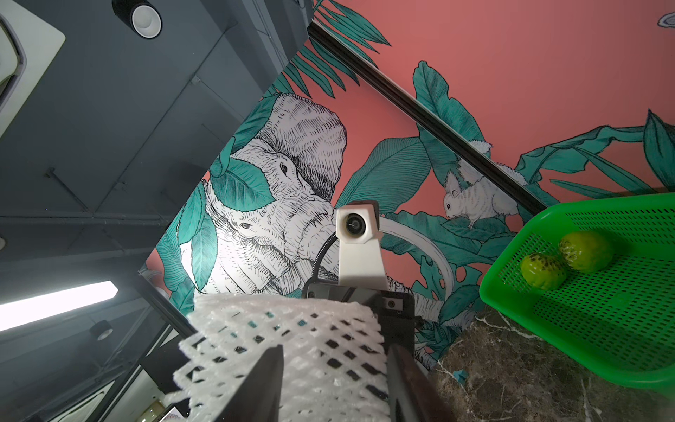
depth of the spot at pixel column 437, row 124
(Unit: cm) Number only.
73.4
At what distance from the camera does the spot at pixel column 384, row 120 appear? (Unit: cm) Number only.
76.8
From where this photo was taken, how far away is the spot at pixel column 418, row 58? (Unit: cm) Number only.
60.0
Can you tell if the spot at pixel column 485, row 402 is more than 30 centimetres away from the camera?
Yes
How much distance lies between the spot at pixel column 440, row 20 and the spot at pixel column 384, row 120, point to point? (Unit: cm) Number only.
30.1
